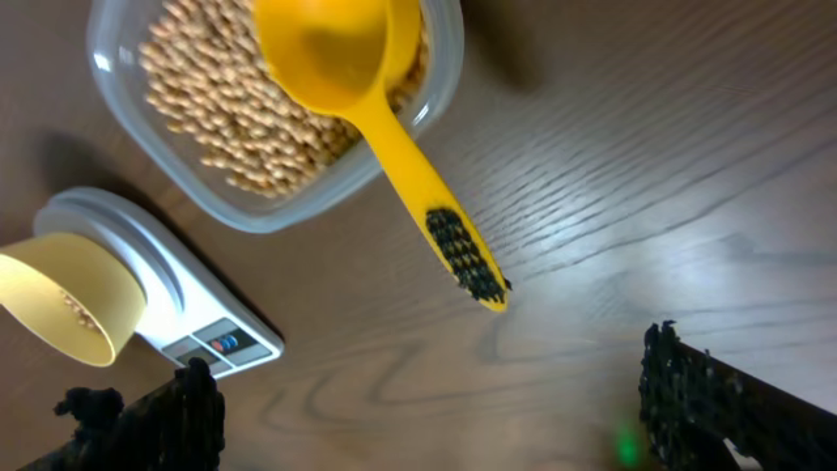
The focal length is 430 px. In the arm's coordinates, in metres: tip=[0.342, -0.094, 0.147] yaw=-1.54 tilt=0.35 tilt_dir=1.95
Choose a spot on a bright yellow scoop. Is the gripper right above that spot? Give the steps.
Bright yellow scoop: pixel (338, 43)
Where the gripper would land: (515, 151)
Gap right in the image ≈ -0.069 m
Gap up in the image ≈ 0.055 m
Image right, in the arm's axes = (cos(yaw), sin(yaw)) = (cos(-1.54), sin(-1.54)) = (0.031, -1.000)
Image up, in the arm's axes = (-sin(yaw), cos(yaw)) = (1.000, 0.031)
Move = gap right × image right + gap up × image up = -0.069 × (0.031, -1.000) + 0.055 × (1.000, 0.031) = (0.053, 0.071) m
Target = tip + move = (0.342, -0.094) + (0.053, 0.071) = (0.395, -0.023) m
Distance to move = √(0.053² + 0.071²) = 0.089 m
Lined up (within 0.02 m)? 0.089 ≥ 0.02, so no
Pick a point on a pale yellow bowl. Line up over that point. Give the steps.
Pale yellow bowl: pixel (54, 263)
Where the gripper would land: (515, 151)
Gap right in the image ≈ -0.299 m
Gap up in the image ≈ -0.094 m
Image right, in the arm's axes = (cos(yaw), sin(yaw)) = (cos(-1.54), sin(-1.54)) = (0.031, -1.000)
Image up, in the arm's axes = (-sin(yaw), cos(yaw)) = (1.000, 0.031)
Move = gap right × image right + gap up × image up = -0.299 × (0.031, -1.000) + (-0.094) × (1.000, 0.031) = (-0.103, 0.296) m
Target = tip + move = (0.342, -0.094) + (-0.103, 0.296) = (0.239, 0.202) m
Distance to move = √((-0.103)² + 0.296²) = 0.313 m
Lined up before the move (within 0.02 m)? 0.313 ≥ 0.02, so no
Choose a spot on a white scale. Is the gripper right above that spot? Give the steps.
White scale: pixel (199, 322)
Where the gripper would land: (515, 151)
Gap right in the image ≈ -0.257 m
Gap up in the image ≈ -0.189 m
Image right, in the arm's axes = (cos(yaw), sin(yaw)) = (cos(-1.54), sin(-1.54)) = (0.031, -1.000)
Image up, in the arm's axes = (-sin(yaw), cos(yaw)) = (1.000, 0.031)
Move = gap right × image right + gap up × image up = -0.257 × (0.031, -1.000) + (-0.189) × (1.000, 0.031) = (-0.197, 0.251) m
Target = tip + move = (0.342, -0.094) + (-0.197, 0.251) = (0.145, 0.157) m
Distance to move = √((-0.197)² + 0.251²) = 0.319 m
Lined up (within 0.02 m)? 0.319 ≥ 0.02, so no
